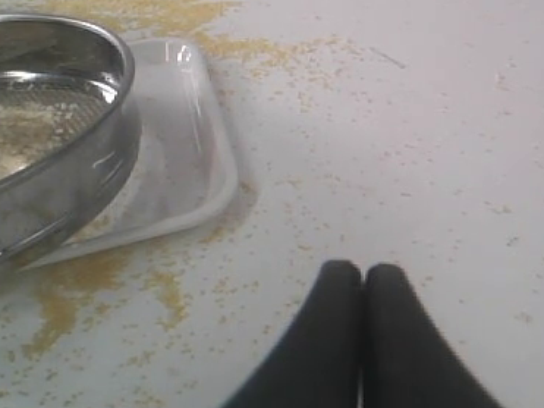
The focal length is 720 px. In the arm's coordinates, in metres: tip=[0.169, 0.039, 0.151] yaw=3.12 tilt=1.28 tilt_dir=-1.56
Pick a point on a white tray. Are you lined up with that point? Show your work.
White tray: at (181, 187)
Where the gripper would land if lowered straight down: below the picture
Offset right in the picture: about -0.112 m
Offset up in the picture: about 0.214 m
Picture right, in the arm's axes = (cos(yaw), sin(yaw)) = (cos(3.12), sin(3.12)) = (-1.000, 0.022)
Picture up, in the arm's axes = (-sin(yaw), cos(yaw)) = (-0.022, -1.000)
Move = offset right * picture right + offset up * picture up = -0.112 * (-1.000, 0.022) + 0.214 * (-0.022, -1.000) = (0.107, -0.216) m
New position = tip + move = (0.169, 0.039) + (0.107, -0.216) = (0.276, -0.177) m
Distance to move = sqrt(0.107^2 + (-0.216)^2) = 0.241 m
Lined up (within 0.02 m)? 0.241 >= 0.02, so no
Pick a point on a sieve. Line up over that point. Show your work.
Sieve: at (10, 66)
Where the gripper would land if lowered straight down: below the picture
Offset right in the picture: about -0.230 m
Offset up in the picture: about 0.306 m
Picture right, in the arm's axes = (cos(yaw), sin(yaw)) = (cos(3.12), sin(3.12)) = (-1.000, 0.022)
Picture up, in the arm's axes = (-sin(yaw), cos(yaw)) = (-0.022, -1.000)
Move = offset right * picture right + offset up * picture up = -0.230 * (-1.000, 0.022) + 0.306 * (-0.022, -1.000) = (0.223, -0.311) m
New position = tip + move = (0.169, 0.039) + (0.223, -0.311) = (0.392, -0.272) m
Distance to move = sqrt(0.223^2 + (-0.311)^2) = 0.383 m
Lined up already (within 0.02 m)? 0.383 >= 0.02, so no
